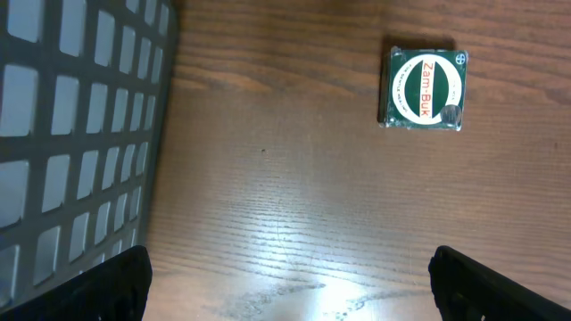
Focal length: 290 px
Question: Is the small green tin located at (422, 89) more than 10 centimetres from where the picture was taken?
Answer: Yes

Question: what is the distance from camera to the point at (272, 266) minus the distance to the point at (444, 282)
Answer: 19.9 centimetres

Question: depth of the point at (427, 133)
Answer: 26.0 centimetres

Question: the depth at the point at (439, 62)?
Answer: 23.0 centimetres

Question: Say the depth of the point at (58, 261).
Answer: 14.5 centimetres

Question: Find the depth of the point at (379, 240).
Answer: 27.3 centimetres

Question: What's the distance to the point at (309, 224) from the camera position?
Answer: 27.6 centimetres

